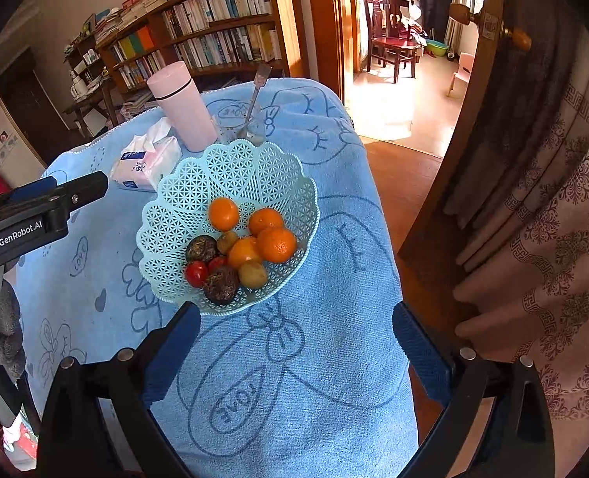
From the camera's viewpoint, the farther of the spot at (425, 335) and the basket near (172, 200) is the basket near (172, 200).
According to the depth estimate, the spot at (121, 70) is 47.5 inches from the camera.
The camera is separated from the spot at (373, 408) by 6.3 inches.
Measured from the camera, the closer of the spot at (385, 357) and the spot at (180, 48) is the spot at (385, 357).
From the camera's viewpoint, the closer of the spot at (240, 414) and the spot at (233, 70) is the spot at (240, 414).
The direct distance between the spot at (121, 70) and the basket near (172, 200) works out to 81.1 inches.
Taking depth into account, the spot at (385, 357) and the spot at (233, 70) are 54.3 inches apart.
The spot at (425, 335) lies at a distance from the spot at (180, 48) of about 65.7 inches.
